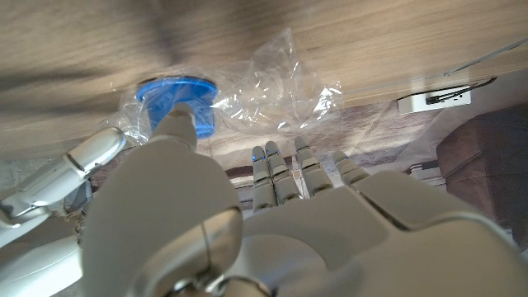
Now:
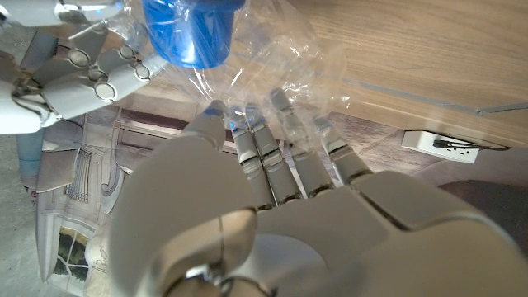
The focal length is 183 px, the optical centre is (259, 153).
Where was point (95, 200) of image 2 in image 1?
hidden
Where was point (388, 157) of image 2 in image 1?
[393, 129]
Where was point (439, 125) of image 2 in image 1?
[424, 87]
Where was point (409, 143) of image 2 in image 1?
[405, 109]
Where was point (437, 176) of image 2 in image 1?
[445, 125]
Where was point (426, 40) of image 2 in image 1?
[369, 67]
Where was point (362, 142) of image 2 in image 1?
[363, 126]
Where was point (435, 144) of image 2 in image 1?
[428, 102]
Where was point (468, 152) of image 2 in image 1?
[461, 96]
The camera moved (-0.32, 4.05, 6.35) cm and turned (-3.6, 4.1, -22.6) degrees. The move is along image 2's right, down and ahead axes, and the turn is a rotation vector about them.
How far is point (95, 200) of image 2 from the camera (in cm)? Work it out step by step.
Same point in image 1: hidden, so can't triangulate
Depth ≈ 72.3 cm
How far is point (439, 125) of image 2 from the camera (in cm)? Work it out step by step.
Same point in image 1: (424, 87)
Lens distortion: small, but non-square pixels can throw off triangulation
Depth ≈ 41.4 cm
